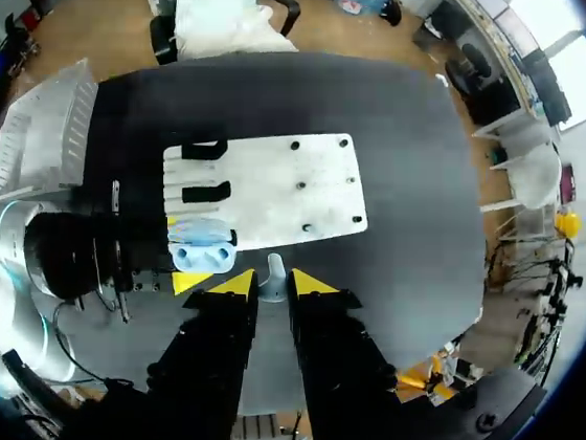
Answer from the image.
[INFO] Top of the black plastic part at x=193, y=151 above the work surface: 0.035 m
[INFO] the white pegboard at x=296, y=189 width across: 0.156 m
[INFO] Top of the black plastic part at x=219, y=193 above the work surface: 0.039 m
